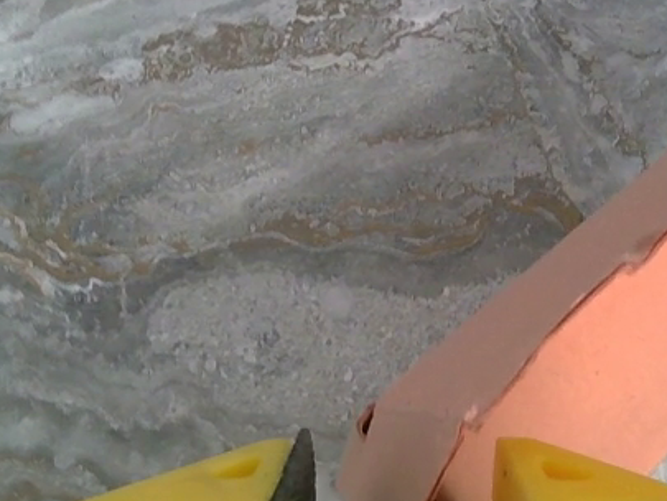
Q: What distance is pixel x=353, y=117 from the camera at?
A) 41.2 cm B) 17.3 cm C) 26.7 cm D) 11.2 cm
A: C)
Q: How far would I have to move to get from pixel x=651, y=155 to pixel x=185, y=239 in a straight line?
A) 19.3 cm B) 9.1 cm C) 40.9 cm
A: A)
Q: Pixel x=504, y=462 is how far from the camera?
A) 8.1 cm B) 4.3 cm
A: A)
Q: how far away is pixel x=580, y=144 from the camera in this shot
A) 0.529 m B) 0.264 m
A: B)
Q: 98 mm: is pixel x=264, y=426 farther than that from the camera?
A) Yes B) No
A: A)
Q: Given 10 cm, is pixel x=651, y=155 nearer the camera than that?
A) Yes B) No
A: B)
